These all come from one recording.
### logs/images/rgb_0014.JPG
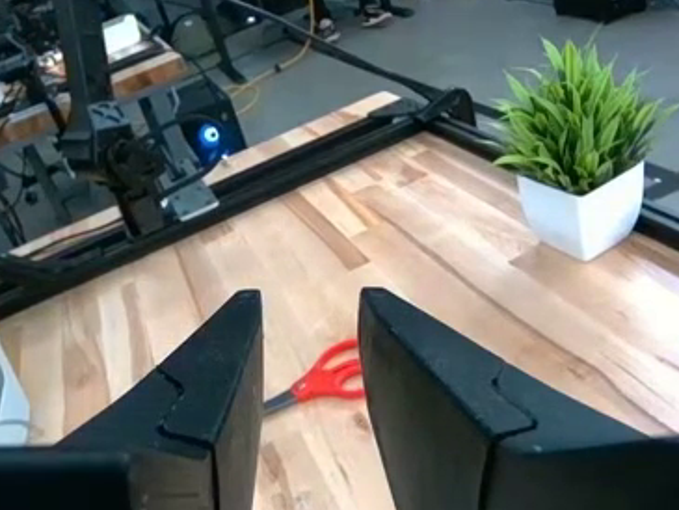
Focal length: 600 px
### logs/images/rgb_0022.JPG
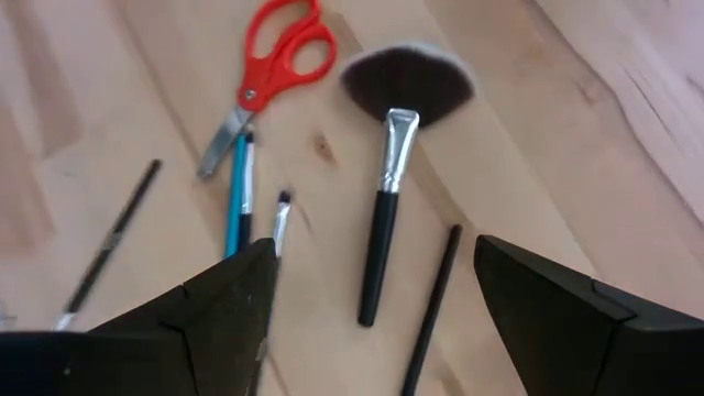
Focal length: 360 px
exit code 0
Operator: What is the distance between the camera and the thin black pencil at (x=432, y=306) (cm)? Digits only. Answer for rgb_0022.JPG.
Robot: 19.0
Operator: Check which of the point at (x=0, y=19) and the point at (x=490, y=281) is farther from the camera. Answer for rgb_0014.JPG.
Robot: point at (x=0, y=19)
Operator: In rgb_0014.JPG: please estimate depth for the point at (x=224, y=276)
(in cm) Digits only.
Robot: 63.6
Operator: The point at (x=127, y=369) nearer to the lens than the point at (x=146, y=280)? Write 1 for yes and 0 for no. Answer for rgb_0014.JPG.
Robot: 1
